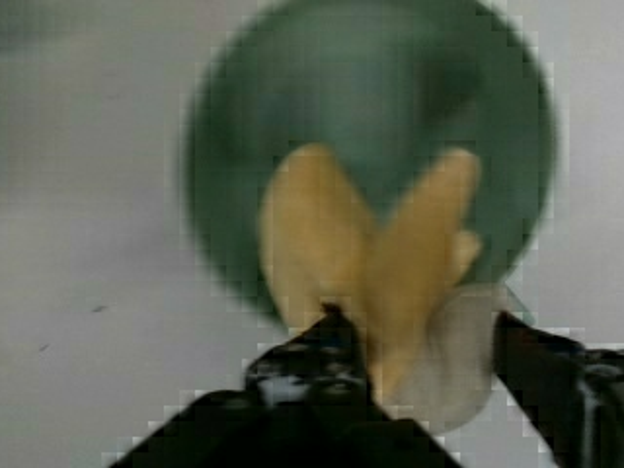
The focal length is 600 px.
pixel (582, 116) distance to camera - 28 centimetres
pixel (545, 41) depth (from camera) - 28 centimetres
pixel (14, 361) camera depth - 26 centimetres
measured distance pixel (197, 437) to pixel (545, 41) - 26 centimetres
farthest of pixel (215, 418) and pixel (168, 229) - pixel (168, 229)
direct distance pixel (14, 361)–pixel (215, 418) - 19 centimetres
